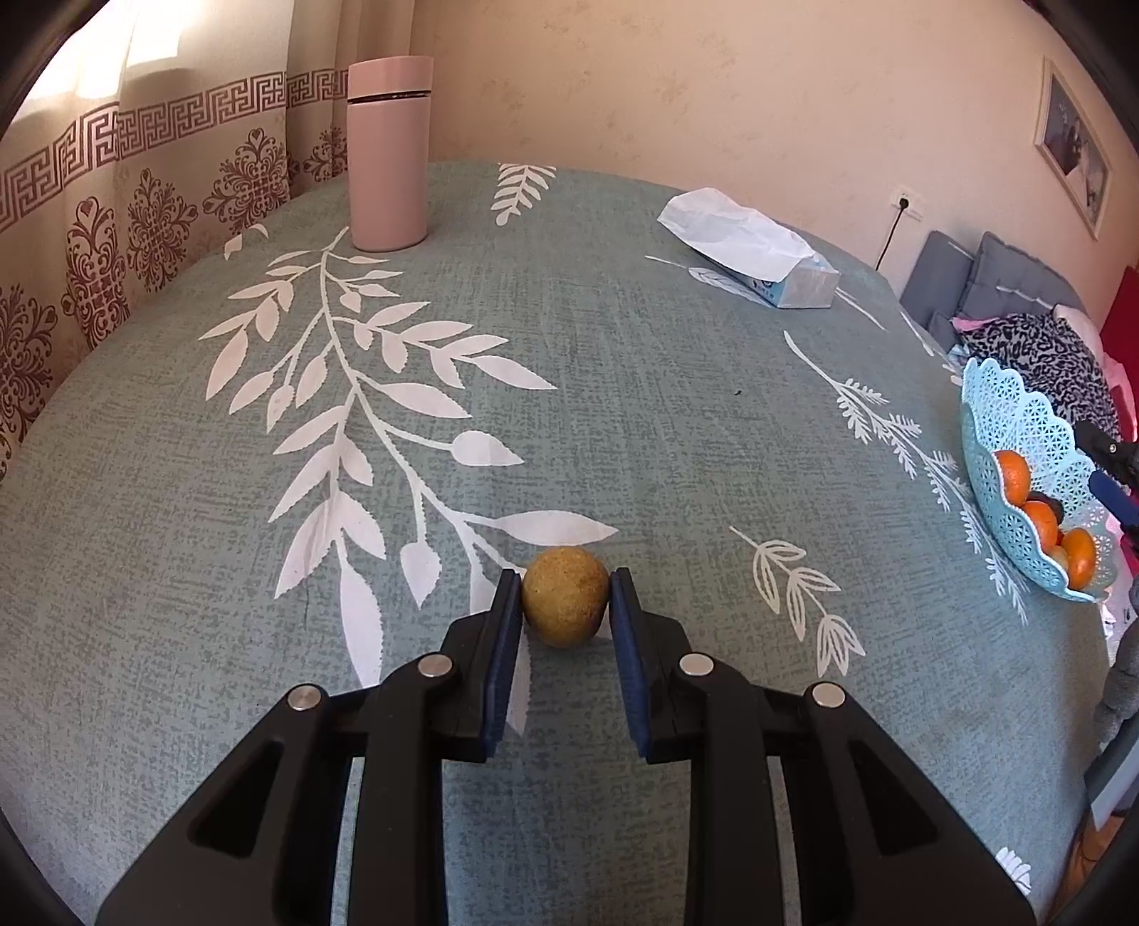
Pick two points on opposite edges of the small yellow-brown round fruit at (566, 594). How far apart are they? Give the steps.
Physical span ≈ 2.9 cm
Edges: (566, 546), (566, 648)
Span in the image = 648 - 546 = 102 px
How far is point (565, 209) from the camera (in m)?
0.38
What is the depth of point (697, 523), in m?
0.17
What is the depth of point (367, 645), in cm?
11.6
